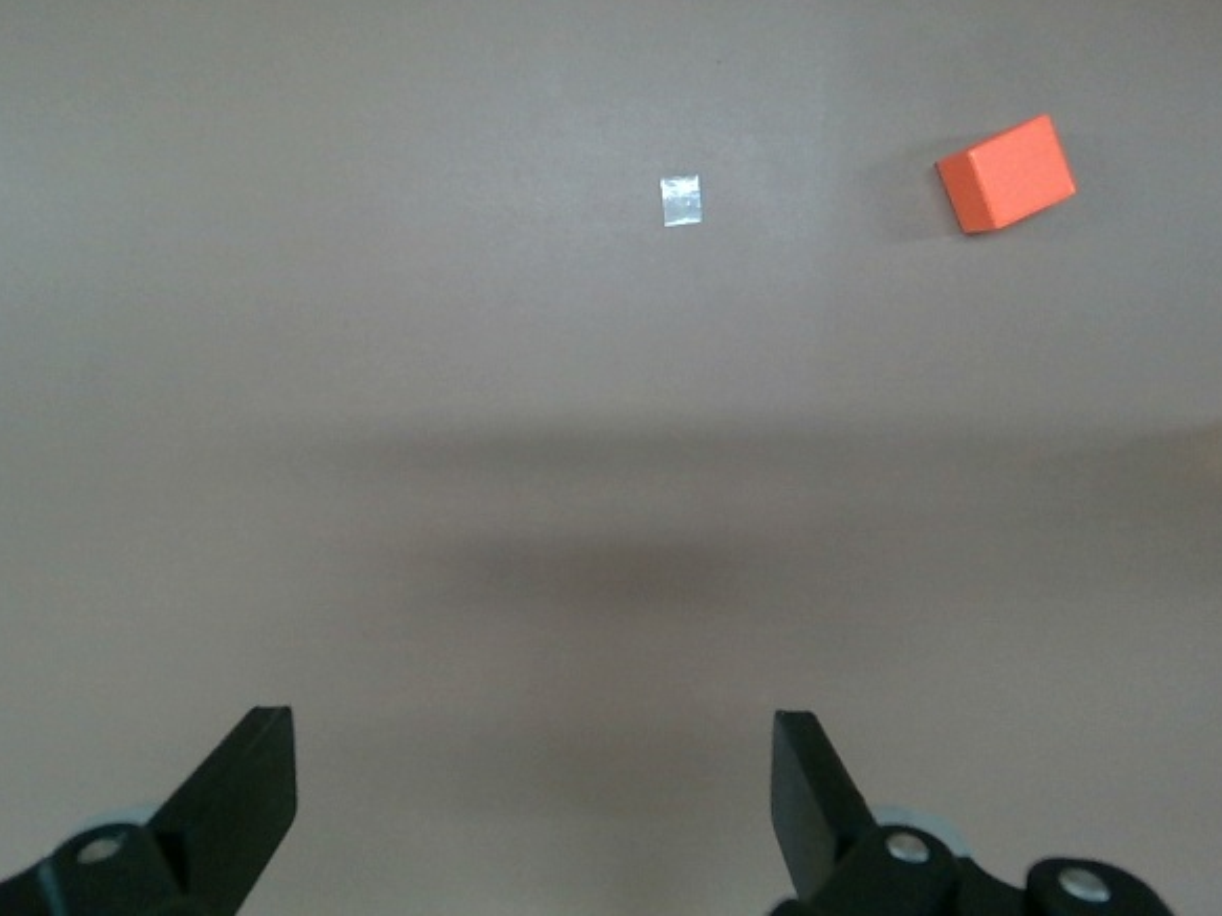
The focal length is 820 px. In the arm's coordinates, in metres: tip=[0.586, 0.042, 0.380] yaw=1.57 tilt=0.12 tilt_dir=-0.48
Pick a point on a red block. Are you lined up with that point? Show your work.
Red block: pixel (1007, 177)
Spot straight below the gripper: (602, 404)
Offset right in the picture ≈ 0.236 m
Offset up in the picture ≈ 0.138 m
Picture right, in the arm's axes = (cos(yaw), sin(yaw)) = (cos(1.57), sin(1.57)) = (0.001, 1.000)
Picture up, in the arm's axes = (-sin(yaw), cos(yaw)) = (-1.000, 0.001)
Move = offset right · picture right + offset up · picture up = 0.236 · (0.001, 1.000) + 0.138 · (-1.000, 0.001) = (-0.138, 0.236) m
Target = tip + move = (0.586, 0.042) + (-0.138, 0.236) = (0.448, 0.278) m
Length of the move = √((-0.138)² + 0.236²) = 0.273 m
Lined up (within 0.02 m)? 0.273 ≥ 0.02, so no
